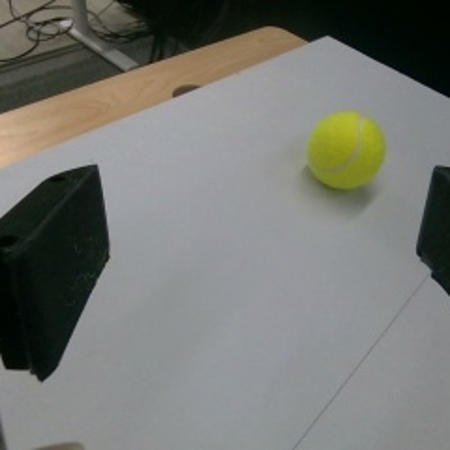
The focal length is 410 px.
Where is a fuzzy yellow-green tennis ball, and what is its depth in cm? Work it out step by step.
Pixel: (347, 139)
Edges: (308, 150), (385, 150)
Apparent size = 385 - 308 = 77 px
Actual size ≈ 6.3 cm
Depth = focal length × actual size / apparent size = 410 × 6.3 / 77 = 33.5 cm
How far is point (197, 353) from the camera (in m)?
0.25
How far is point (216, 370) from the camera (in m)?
0.24
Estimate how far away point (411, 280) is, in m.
0.31
